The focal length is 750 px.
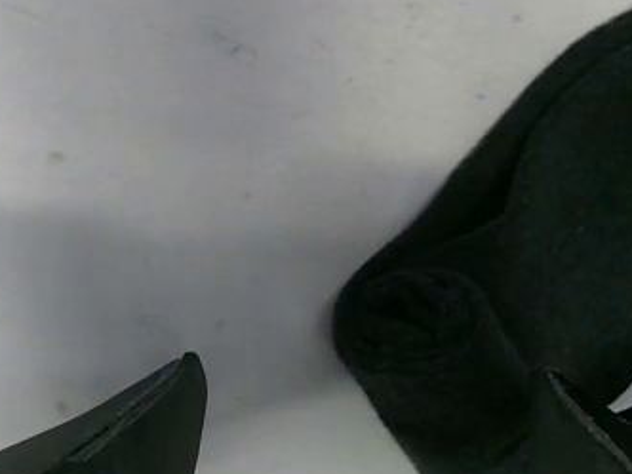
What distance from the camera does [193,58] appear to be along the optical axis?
136mm

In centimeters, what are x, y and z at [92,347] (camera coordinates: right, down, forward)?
(-4.3, 2.2, 14.9)

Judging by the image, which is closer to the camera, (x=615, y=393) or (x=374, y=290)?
(x=374, y=290)

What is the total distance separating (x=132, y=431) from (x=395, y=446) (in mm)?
95

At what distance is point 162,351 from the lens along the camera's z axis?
155 millimetres

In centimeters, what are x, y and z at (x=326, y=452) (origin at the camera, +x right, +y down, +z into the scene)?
(0.3, 5.3, 18.2)

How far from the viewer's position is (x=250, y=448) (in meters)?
0.173

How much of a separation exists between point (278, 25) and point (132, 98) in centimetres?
2.9

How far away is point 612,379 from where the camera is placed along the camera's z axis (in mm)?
200

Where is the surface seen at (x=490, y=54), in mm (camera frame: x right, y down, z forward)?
(37, -38, 157)

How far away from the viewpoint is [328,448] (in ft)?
0.595

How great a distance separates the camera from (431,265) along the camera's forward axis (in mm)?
166

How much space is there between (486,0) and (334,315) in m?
0.074

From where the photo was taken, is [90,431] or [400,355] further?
[400,355]

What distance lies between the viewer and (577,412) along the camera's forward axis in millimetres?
109

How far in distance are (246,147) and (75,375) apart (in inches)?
2.21

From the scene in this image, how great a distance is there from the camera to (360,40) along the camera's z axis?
145 mm

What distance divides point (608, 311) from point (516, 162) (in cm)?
5.3

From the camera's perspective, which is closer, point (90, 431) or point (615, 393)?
point (90, 431)

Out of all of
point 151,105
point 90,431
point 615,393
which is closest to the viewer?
point 90,431

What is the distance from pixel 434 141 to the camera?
16.0 centimetres

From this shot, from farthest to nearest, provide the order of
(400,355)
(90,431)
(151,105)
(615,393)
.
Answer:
1. (615,393)
2. (400,355)
3. (151,105)
4. (90,431)

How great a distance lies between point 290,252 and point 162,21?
0.051 metres
